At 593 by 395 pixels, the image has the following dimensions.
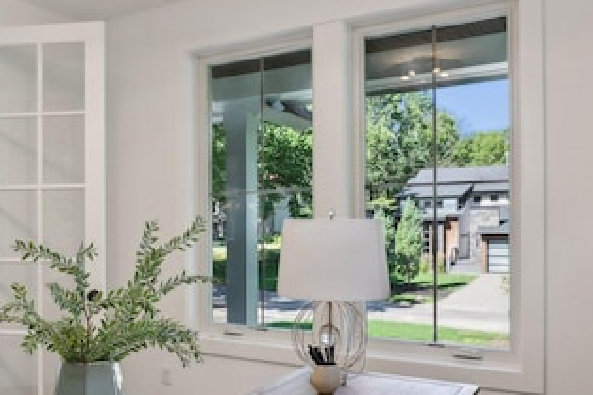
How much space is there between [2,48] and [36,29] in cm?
24

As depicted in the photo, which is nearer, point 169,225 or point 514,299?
point 514,299

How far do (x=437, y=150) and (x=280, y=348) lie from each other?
1.33 meters

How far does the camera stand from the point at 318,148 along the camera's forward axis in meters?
3.30

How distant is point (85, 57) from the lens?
330cm

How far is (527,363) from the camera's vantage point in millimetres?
2814

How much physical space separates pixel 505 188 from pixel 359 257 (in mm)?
1350

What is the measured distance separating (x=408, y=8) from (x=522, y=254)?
51.1 inches

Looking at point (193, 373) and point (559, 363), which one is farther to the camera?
point (193, 373)

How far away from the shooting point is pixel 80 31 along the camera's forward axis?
10.9 ft

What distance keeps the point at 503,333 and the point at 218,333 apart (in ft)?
5.21

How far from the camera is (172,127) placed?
12.1 feet

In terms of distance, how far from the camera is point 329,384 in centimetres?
199

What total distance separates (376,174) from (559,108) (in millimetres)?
891

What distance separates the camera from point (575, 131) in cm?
283

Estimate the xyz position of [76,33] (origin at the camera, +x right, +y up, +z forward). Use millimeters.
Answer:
(-1221, 905, 3313)

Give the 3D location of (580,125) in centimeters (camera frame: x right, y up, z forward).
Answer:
(120, 30, 282)

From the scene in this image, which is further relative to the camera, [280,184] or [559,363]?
[280,184]

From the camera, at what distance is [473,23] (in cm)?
320

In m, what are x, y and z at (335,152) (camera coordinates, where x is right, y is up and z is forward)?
(0.19, 0.23, 3.26)

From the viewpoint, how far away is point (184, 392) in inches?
141
